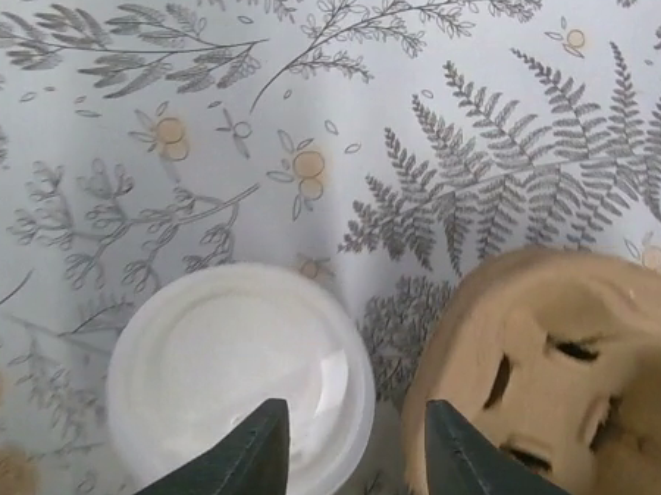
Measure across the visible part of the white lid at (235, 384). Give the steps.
Physical size ≈ 9.3 cm
Endpoints: (114, 351), (372, 421)
Size in the image = √((372 − 114)² + (421 − 351)²) = 267 px
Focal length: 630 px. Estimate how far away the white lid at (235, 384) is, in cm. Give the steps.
Depth = focal length × physical size / size in the image = 630 × 9.3 / 267 = 21.9 cm
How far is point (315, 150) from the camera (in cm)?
26.2
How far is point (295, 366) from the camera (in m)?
0.23
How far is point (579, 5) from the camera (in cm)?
26.5
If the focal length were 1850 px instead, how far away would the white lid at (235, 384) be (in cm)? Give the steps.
Depth = focal length × physical size / size in the image = 1850 × 9.3 / 267 = 64.4 cm
